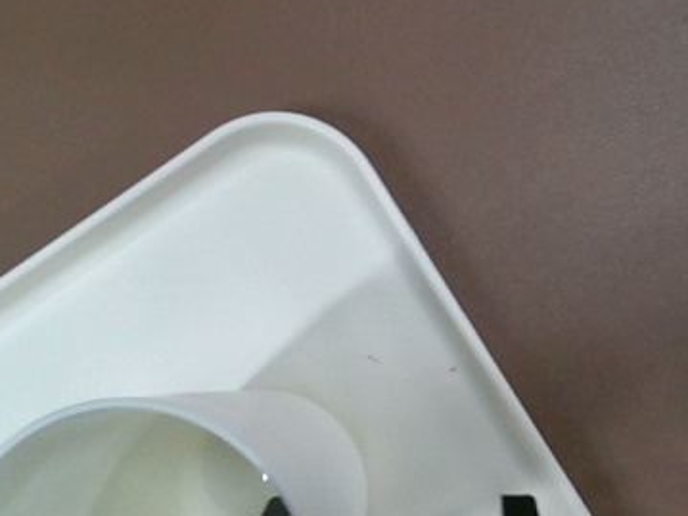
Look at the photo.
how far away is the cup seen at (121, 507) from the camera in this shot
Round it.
The cup seen at (121, 507) lies at roughly 20 centimeters from the camera.
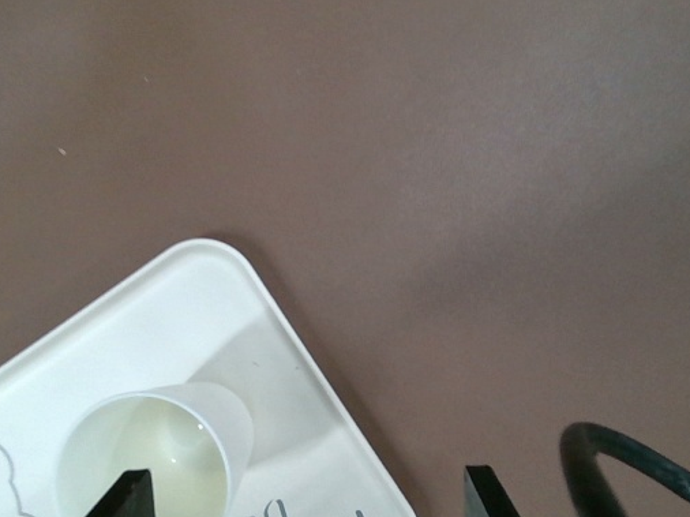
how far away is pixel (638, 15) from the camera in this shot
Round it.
Pixel (638, 15) lies at roughly 29 centimeters from the camera.
